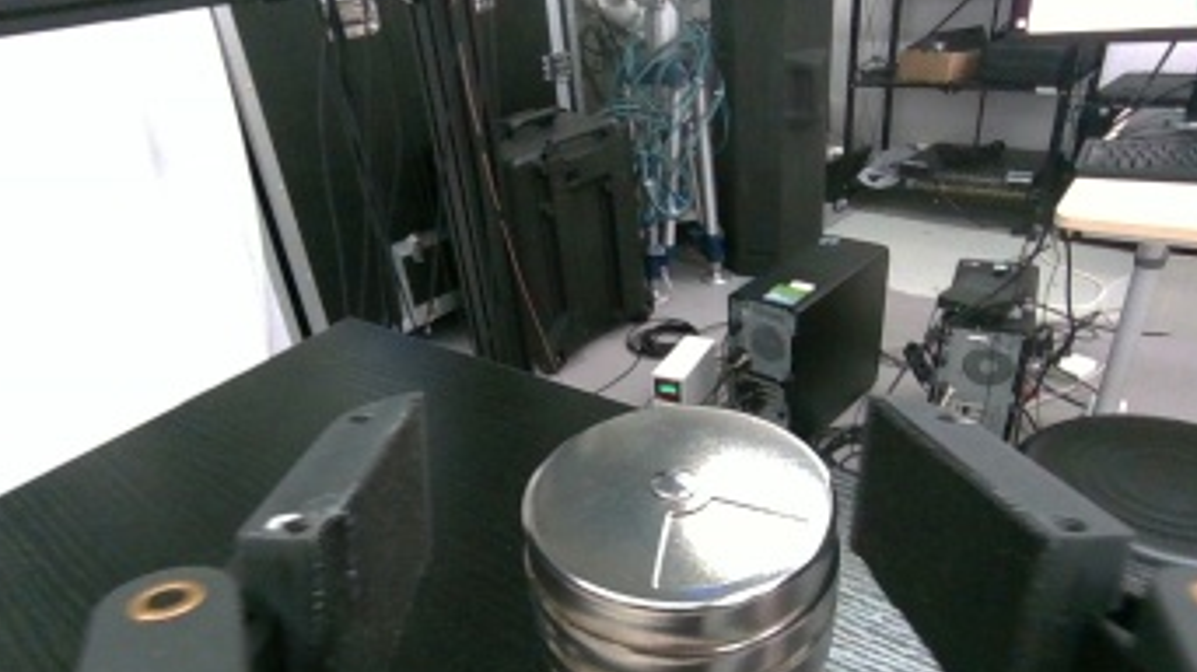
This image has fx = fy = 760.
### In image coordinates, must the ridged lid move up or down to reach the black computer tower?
Up

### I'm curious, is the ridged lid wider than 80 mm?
No

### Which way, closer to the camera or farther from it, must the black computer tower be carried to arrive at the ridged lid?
Closer

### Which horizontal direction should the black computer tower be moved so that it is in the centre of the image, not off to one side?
Left

